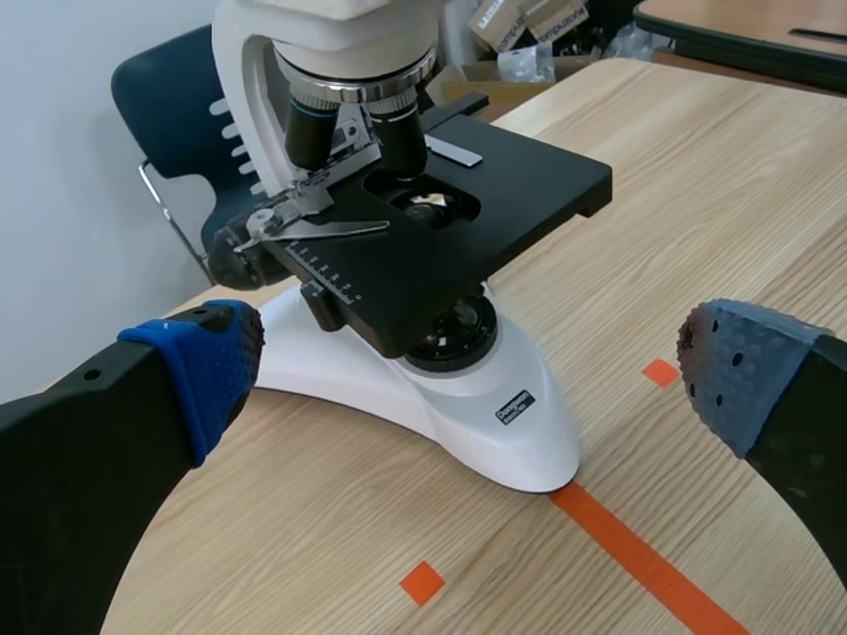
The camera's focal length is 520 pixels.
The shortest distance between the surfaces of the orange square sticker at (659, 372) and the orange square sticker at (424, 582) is 19.5 centimeters.
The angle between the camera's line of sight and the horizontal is 45 degrees.
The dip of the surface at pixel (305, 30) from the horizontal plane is 90 degrees.
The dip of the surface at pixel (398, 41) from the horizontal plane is 58 degrees.
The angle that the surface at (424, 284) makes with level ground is 2 degrees.
